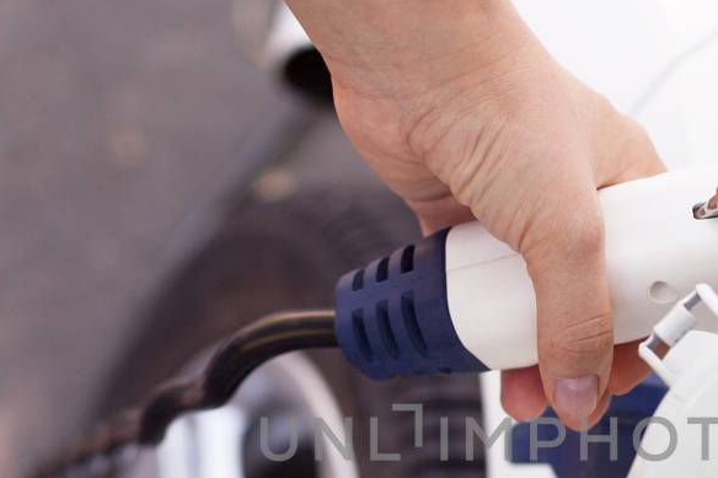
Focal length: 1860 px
**From this vantage point, how far off is the blue rubber grip @ (401, 315) (cm)? Roughly is fine. Don't use digits.**
seventy-six centimetres

**Give the depth of the point at (679, 229) relative to the camera. Answer in cm. Roughly is fine. Don't use digits.**
seventy centimetres

**dist the point at (551, 167) to the blue rubber grip @ (401, 315) (cm)? Roughly is fine. Don't use digits.**
ten centimetres

**What's the camera's distance to the point at (551, 167) (cm)? Roughly is fine. Don't use digits.**
seventy-one centimetres

**What is the direct line distance between the point at (679, 229) and the point at (589, 270) (cm)? Roughly is fine. Don't use digits.**
four centimetres

**What's the range from the camera to the point at (589, 270) (cm)? Roughly is fine. Don't use digits.**
seventy-one centimetres

